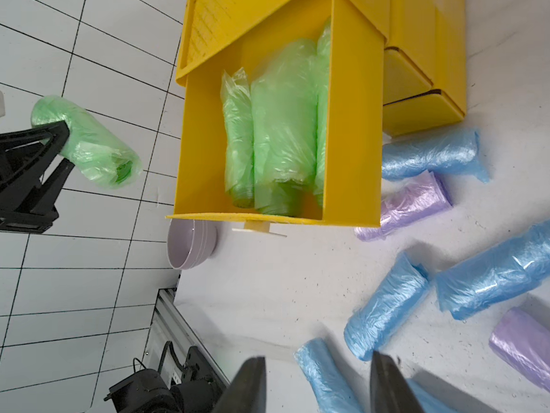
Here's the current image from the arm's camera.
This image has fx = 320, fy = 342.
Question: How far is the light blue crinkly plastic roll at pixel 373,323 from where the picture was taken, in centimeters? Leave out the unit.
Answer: 32.7

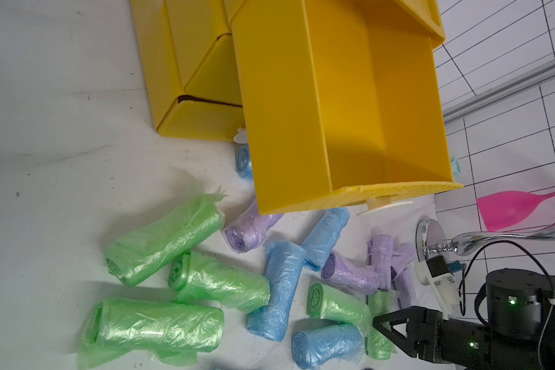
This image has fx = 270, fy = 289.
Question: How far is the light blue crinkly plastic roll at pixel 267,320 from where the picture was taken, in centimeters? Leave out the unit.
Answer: 30.1

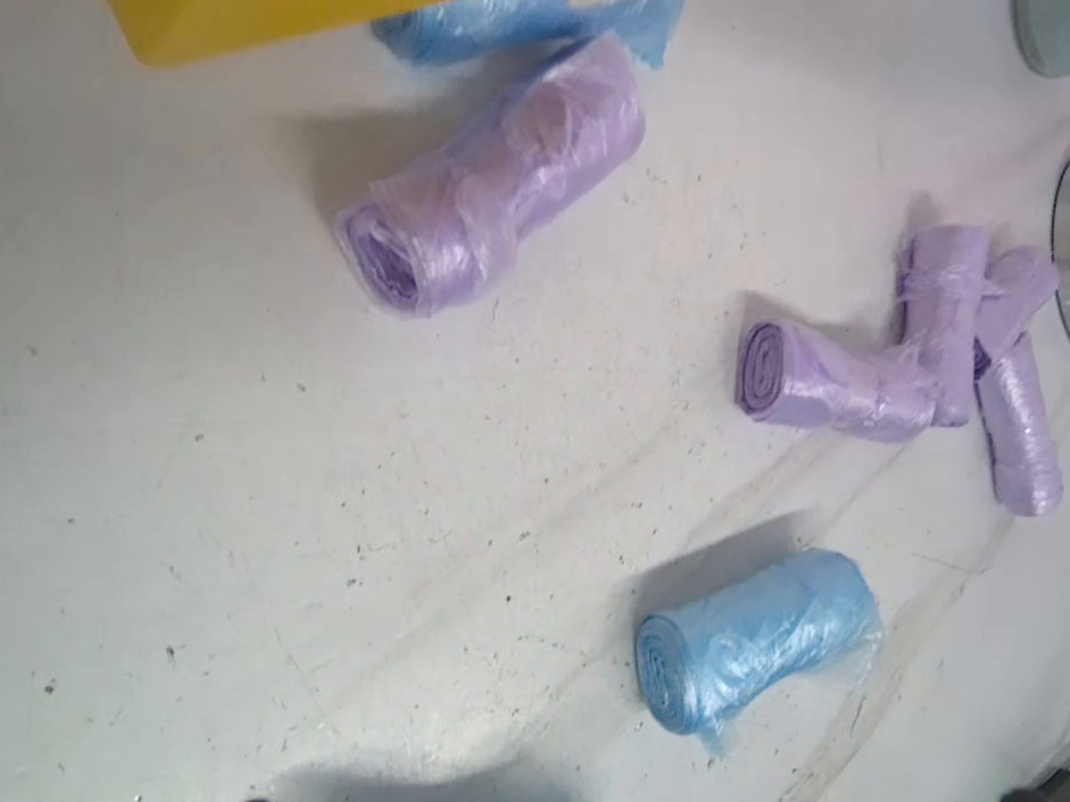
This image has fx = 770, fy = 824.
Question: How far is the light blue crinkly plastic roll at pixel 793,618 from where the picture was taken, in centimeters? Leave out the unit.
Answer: 29.9

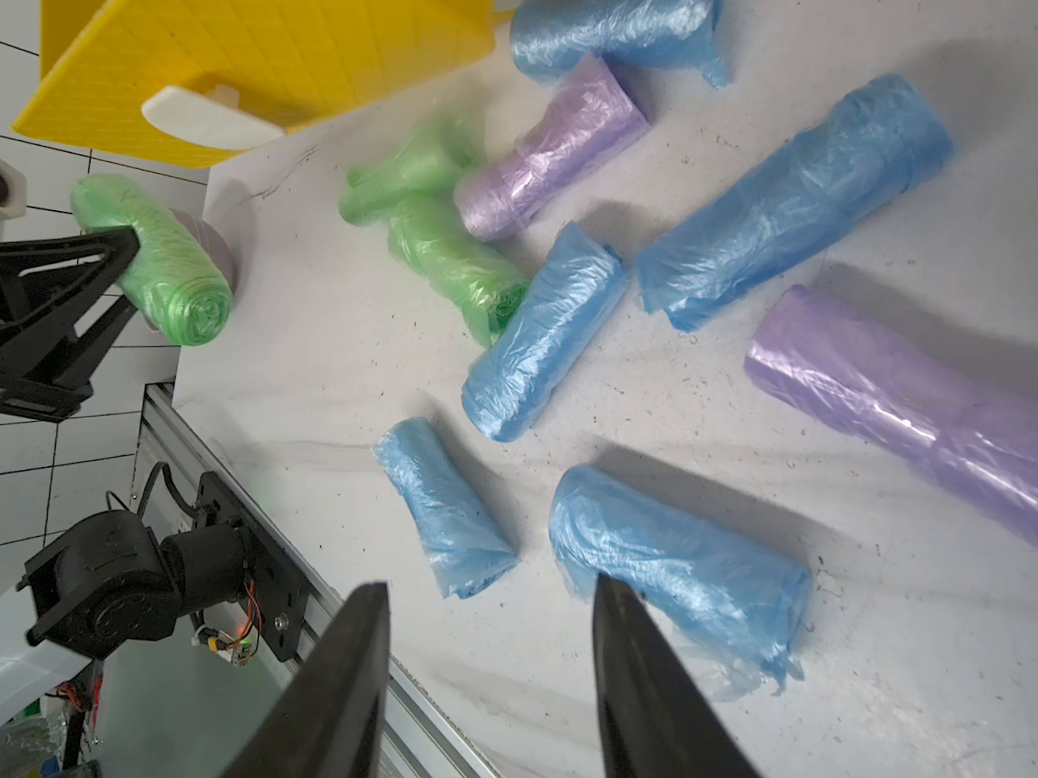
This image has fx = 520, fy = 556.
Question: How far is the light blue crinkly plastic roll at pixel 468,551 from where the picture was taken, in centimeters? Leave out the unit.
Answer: 27.3

